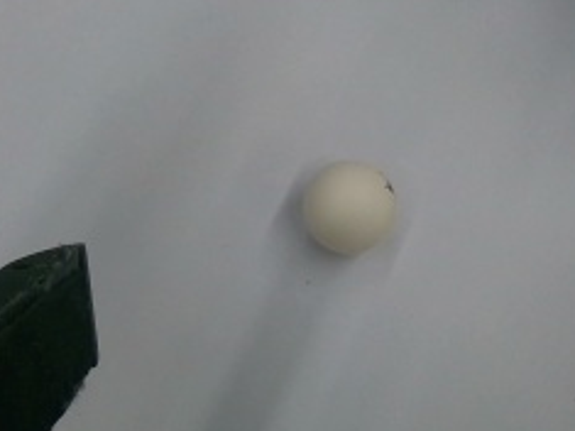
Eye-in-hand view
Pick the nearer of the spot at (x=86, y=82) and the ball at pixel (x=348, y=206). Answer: the ball at pixel (x=348, y=206)
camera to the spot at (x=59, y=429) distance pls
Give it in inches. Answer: 9.0 in
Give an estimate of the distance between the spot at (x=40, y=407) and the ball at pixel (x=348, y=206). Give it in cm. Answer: 16.0 cm
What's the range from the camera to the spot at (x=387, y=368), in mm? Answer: 233 mm
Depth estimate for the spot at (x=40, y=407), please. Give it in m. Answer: 0.072 m
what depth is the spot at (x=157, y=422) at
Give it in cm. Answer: 22.8 cm
